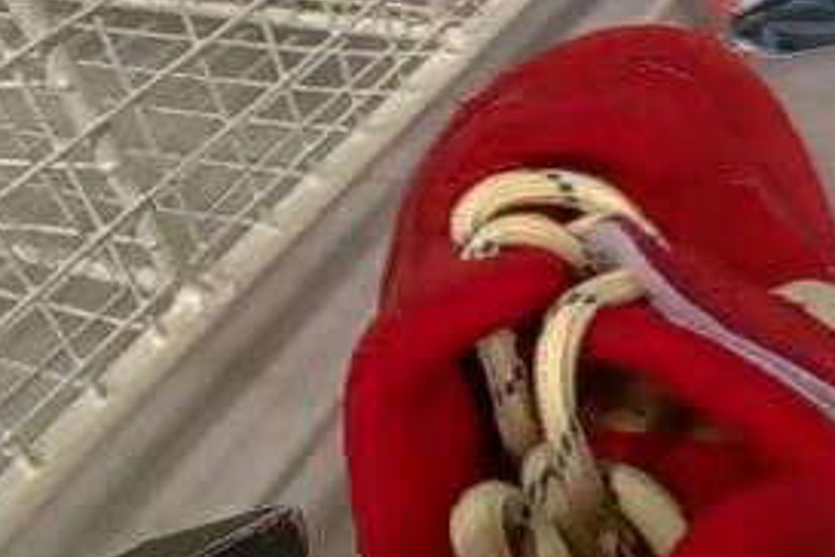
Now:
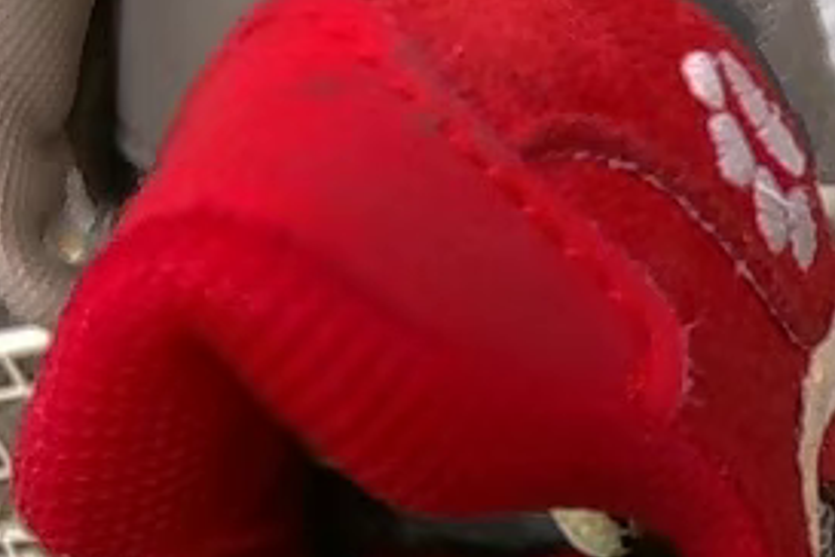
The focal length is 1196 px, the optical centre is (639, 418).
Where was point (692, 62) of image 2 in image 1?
moved
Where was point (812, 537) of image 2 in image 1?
on the gripper
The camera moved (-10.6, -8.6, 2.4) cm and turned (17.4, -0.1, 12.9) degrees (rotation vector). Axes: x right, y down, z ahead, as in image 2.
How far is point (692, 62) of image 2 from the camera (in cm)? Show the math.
Match in image 1: it moved, so can't triangulate
Depth ≈ 8.1 cm
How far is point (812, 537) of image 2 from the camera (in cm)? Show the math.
Match in image 1: it moves with the camera, so can't triangulate
Depth ≈ 7.7 cm
